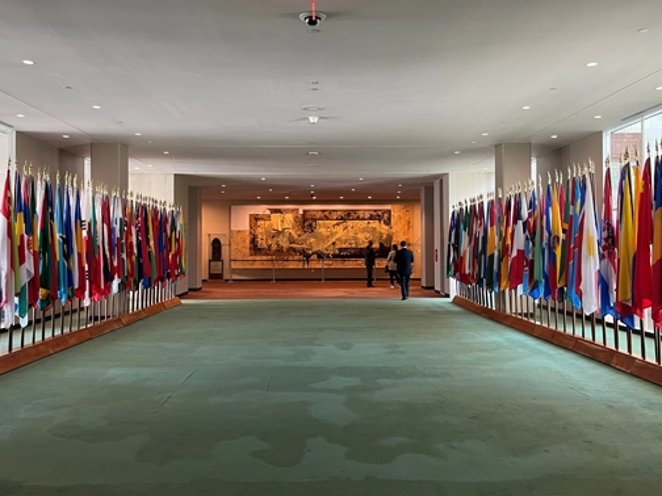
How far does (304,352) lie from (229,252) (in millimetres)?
22310

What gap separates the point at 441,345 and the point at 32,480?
7142 mm

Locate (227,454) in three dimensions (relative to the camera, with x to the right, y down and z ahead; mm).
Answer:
(-773, 1549, 4960)

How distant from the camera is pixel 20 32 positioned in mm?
7033

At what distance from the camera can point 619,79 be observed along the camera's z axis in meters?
9.40

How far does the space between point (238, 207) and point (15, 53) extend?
78.1ft

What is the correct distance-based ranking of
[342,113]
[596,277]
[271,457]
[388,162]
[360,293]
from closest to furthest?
[271,457] < [596,277] < [342,113] < [388,162] < [360,293]

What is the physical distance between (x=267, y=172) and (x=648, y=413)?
15.5 meters

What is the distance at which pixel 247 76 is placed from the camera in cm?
901

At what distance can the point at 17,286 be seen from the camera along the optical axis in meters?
8.78

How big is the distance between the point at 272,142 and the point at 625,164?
8.08 meters

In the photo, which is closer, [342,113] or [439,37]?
[439,37]

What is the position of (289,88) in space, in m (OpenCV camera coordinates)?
(-0.61, -2.37, 9.71)

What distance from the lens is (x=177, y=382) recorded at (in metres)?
7.67

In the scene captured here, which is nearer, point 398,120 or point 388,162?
point 398,120

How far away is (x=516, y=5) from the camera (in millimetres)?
6459

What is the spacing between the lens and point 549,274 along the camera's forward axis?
35.9 ft

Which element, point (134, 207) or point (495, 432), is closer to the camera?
point (495, 432)

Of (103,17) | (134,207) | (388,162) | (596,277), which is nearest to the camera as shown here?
(103,17)

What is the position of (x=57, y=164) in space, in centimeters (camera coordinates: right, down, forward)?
(-634, -193, 1508)

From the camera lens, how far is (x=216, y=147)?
1537cm

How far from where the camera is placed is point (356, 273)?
32105 millimetres

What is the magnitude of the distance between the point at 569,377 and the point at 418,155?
32.2 feet
